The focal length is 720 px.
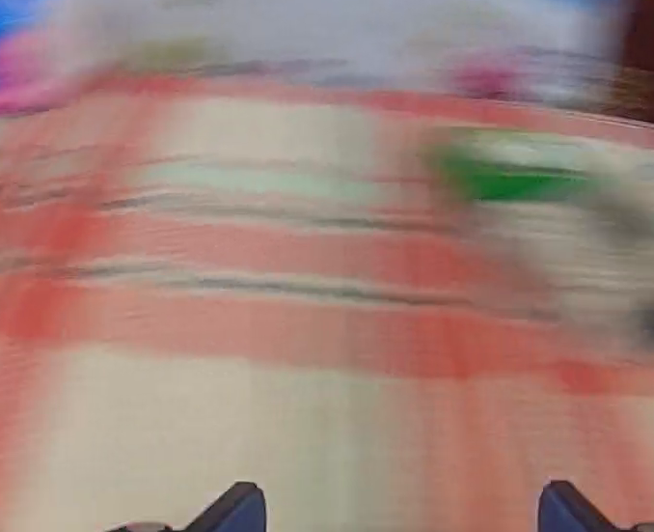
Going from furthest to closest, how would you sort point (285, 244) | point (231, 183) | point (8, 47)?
point (8, 47)
point (231, 183)
point (285, 244)

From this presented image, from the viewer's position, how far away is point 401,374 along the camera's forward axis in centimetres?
23.3

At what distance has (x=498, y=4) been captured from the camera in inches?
16.79

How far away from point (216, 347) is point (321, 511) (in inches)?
2.86

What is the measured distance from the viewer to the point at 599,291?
254 millimetres

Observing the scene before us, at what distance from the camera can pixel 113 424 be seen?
0.678 feet

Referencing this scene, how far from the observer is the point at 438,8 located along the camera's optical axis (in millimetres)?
429

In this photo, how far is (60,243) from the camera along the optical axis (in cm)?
27.6

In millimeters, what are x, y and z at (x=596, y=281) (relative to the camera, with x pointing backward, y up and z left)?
(-256, -5, -100)

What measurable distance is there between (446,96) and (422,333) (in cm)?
25.3

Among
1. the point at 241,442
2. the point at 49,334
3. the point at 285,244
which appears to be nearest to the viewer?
the point at 241,442

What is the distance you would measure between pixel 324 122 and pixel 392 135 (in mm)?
37

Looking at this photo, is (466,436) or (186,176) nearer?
(466,436)

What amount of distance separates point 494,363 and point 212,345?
0.10m

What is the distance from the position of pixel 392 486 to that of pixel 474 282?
10.6 centimetres

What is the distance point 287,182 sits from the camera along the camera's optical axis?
32.8 centimetres

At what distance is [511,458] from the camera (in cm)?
20.7

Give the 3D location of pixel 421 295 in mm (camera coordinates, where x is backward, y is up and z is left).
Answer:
(-268, -11, -35)

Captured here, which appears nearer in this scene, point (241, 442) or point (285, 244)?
point (241, 442)

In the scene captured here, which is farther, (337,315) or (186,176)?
(186,176)

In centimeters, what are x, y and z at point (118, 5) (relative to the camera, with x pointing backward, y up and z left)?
(-42.9, 16.8, 13.6)

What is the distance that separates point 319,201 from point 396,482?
15.0 cm

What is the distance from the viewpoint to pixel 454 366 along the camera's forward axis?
0.783 feet
